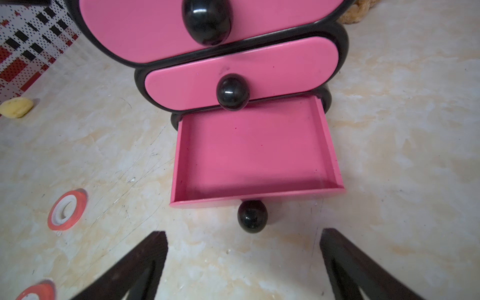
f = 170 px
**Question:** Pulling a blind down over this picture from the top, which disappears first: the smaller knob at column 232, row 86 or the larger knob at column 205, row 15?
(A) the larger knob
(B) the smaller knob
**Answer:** A

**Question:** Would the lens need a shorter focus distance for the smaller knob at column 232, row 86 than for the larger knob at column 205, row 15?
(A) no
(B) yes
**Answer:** A

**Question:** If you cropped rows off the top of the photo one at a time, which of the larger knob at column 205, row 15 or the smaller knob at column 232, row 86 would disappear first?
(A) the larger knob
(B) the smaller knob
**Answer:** A

